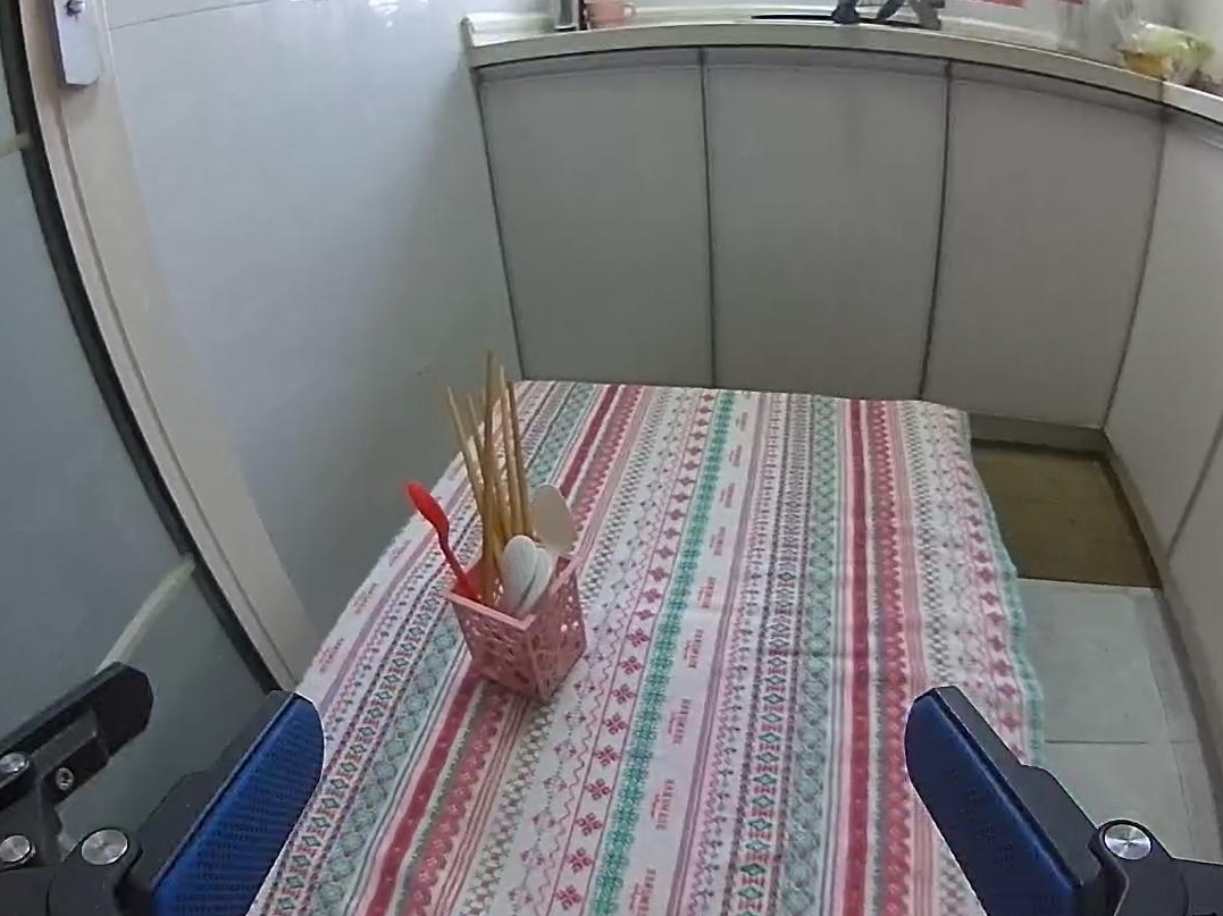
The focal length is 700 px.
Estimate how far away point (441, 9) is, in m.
0.929
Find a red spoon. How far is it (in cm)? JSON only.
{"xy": [427, 503], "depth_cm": 49.0}
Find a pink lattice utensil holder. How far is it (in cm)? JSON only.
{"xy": [528, 652], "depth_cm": 49.6}
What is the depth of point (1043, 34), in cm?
113.0
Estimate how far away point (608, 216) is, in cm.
119.6
